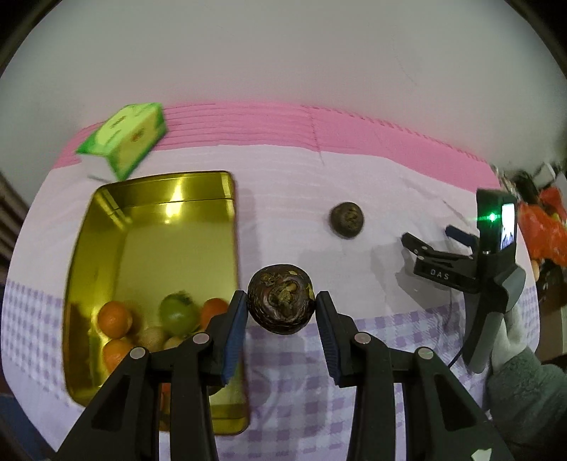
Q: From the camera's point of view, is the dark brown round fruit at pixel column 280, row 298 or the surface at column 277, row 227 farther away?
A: The surface at column 277, row 227 sits farther back.
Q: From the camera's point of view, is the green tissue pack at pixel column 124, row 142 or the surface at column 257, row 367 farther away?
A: The green tissue pack at pixel column 124, row 142 sits farther back.
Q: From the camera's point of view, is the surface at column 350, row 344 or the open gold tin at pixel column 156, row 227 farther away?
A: The open gold tin at pixel column 156, row 227 sits farther back.
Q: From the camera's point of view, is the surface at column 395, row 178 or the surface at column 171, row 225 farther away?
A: The surface at column 395, row 178 sits farther back.
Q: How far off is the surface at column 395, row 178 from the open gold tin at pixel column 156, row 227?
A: 0.347m
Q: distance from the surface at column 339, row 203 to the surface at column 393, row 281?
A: I get 0.112m.
